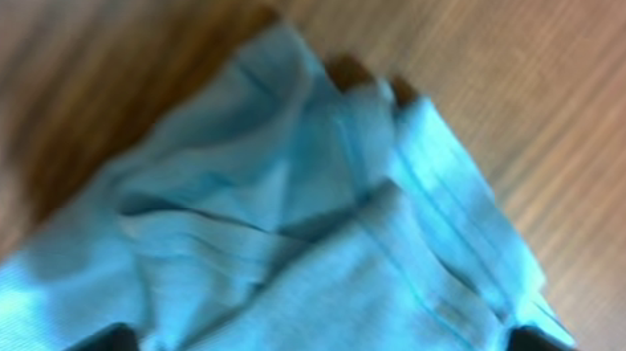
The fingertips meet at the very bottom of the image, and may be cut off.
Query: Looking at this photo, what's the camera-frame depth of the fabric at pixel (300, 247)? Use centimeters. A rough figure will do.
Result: 13
